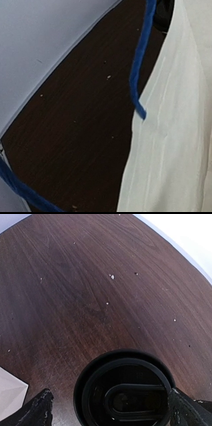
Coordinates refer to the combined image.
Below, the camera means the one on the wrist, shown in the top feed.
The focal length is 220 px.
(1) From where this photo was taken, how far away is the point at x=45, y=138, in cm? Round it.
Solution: 54 centimetres
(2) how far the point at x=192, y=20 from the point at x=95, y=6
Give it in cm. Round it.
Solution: 48 centimetres
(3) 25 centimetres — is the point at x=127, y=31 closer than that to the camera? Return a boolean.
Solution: false
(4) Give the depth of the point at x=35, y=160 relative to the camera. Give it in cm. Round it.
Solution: 53 centimetres
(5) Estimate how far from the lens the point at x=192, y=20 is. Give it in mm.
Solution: 179 millimetres
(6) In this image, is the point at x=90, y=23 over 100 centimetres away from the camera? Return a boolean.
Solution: false
